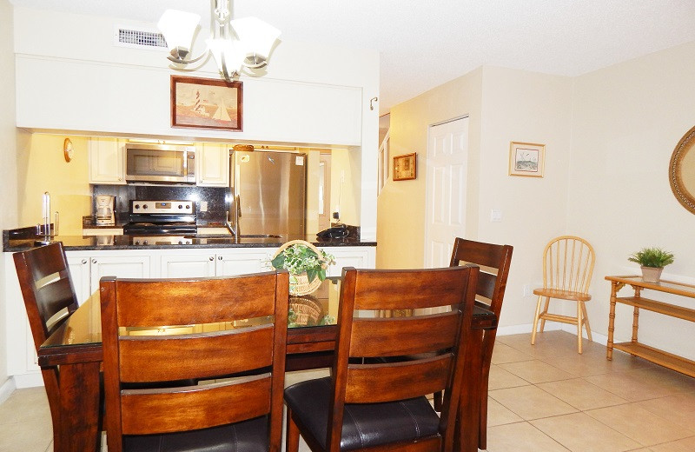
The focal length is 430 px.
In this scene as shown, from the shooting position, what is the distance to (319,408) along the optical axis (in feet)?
5.05

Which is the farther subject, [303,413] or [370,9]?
[370,9]

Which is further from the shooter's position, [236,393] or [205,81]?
[205,81]

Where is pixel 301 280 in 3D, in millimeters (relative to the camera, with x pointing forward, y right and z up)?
(1915, -205, -239)

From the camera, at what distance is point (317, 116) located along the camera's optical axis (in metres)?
3.56

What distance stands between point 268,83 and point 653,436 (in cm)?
339

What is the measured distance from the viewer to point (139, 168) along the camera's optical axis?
4.59 metres

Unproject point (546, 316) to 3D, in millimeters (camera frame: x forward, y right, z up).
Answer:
(3865, 1772, -807)

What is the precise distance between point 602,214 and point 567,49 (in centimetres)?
150

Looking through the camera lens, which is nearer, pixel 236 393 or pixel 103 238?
pixel 236 393

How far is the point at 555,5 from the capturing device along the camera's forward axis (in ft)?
9.00

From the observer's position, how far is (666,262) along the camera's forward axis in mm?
3236

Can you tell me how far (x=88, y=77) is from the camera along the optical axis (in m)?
3.06

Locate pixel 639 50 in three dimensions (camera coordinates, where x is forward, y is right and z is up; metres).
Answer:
(3.52, 2.37, 1.42)

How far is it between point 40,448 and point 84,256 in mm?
1169

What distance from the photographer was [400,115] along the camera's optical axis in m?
5.68

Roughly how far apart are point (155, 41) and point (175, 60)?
4.63ft

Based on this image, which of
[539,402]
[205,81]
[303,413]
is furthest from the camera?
[205,81]

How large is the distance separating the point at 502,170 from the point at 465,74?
3.37 ft

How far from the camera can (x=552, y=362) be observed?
11.3ft

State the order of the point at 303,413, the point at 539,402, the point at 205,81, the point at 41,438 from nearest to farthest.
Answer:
the point at 303,413 → the point at 41,438 → the point at 539,402 → the point at 205,81

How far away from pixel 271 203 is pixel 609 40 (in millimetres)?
3559

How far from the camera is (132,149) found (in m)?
4.54
